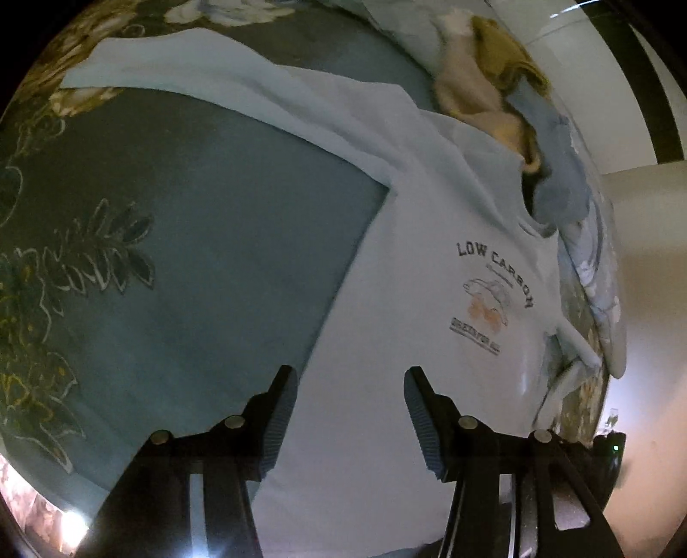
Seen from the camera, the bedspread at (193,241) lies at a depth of 15.0 cm.
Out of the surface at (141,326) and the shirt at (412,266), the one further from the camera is the shirt at (412,266).
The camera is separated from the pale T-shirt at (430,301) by 23.5 cm.
